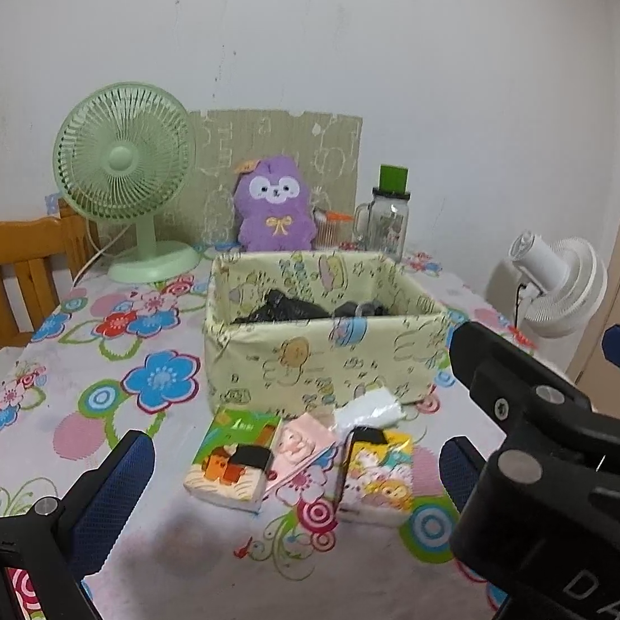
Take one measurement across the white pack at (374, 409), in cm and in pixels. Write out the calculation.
Physical span ≈ 5.6 cm
Edges: (334, 420), (399, 403)
Span in the image = √((399 − 334)² + (420 − 403)²) = 67 px
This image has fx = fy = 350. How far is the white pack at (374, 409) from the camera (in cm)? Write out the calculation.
Depth = focal length × physical span ÷ span in the image = 350 × 5.6 ÷ 67 = 29.3 cm
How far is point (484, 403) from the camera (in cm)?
7.5
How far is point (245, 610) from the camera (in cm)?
15.5
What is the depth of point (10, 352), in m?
0.47
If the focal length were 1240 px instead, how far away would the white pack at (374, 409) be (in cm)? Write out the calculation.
Depth = focal length × physical span ÷ span in the image = 1240 × 5.6 ÷ 67 = 103.6 cm
